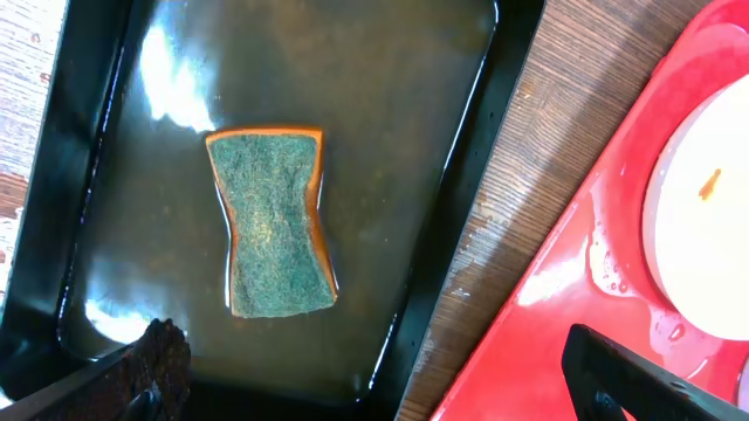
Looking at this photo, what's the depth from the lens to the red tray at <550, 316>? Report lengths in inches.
9.9 in
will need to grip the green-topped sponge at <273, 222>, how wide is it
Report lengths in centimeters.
4.4 cm
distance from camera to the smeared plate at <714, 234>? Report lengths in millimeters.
261 mm
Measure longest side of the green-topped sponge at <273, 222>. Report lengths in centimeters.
9.4 cm
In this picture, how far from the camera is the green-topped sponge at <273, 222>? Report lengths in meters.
0.182 m
